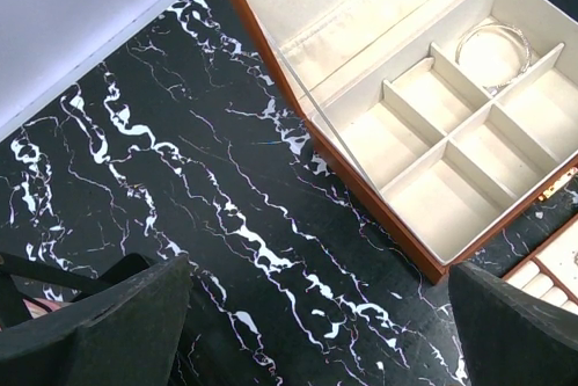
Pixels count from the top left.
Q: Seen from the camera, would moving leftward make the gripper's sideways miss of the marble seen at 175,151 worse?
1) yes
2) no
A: 2
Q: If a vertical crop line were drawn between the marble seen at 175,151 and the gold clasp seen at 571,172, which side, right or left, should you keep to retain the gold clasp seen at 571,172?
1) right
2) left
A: 1
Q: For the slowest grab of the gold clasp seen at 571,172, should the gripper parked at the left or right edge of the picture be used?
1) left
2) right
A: 1
